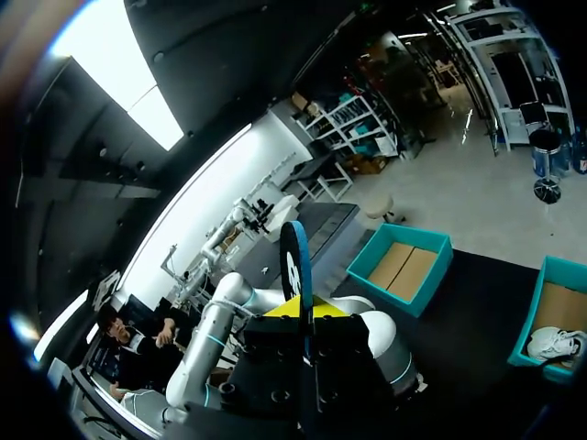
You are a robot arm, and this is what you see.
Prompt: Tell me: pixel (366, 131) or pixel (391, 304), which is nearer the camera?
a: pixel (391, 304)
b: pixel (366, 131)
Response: a

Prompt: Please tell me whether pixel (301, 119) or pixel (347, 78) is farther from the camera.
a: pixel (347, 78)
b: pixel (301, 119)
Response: b

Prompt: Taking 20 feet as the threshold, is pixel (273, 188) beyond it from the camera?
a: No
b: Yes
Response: a

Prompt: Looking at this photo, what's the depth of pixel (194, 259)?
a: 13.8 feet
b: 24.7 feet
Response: a

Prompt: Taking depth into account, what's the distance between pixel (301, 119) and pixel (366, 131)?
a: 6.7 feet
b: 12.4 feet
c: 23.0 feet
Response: a

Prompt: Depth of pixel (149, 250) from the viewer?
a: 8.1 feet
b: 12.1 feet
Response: b

